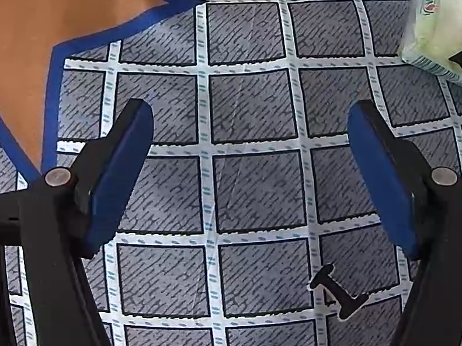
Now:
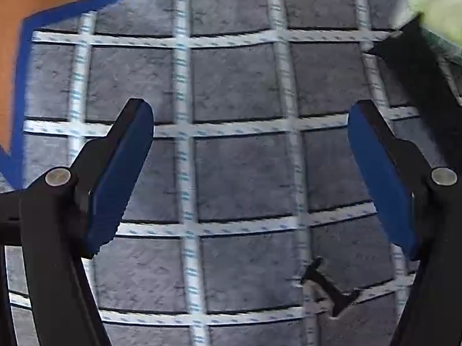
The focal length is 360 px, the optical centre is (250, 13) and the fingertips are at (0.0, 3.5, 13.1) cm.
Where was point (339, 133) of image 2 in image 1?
[346, 150]
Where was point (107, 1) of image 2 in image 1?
[132, 31]
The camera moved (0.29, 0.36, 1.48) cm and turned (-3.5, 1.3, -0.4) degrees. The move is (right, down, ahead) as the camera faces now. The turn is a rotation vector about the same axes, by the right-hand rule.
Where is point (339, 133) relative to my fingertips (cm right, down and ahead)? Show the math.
Same point in image 1: (346, 150)
Lens distortion: too large to triangulate
Depth by eye: about 13.9 cm
Right of the camera: about 3.6 cm
Down from the camera: about 4.9 cm
Offset = (right, down, depth) - fingertips = (3.6, 4.9, 13.9) - (0.0, 3.5, 13.1) = (3.6, 1.4, 0.8) cm
Would closing now pinch that exact spot? maybe
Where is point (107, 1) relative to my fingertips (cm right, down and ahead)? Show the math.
Same point in image 1: (132, 31)
Lens distortion: too large to triangulate
Depth by eye: about 15.4 cm
Right of the camera: about -6.5 cm
Down from the camera: about -0.5 cm
Offset = (right, down, depth) - fingertips = (-6.5, -0.5, 15.4) - (0.0, 3.5, 13.1) = (-6.5, -4.0, 2.3) cm
Would closing now pinch that exact spot? no
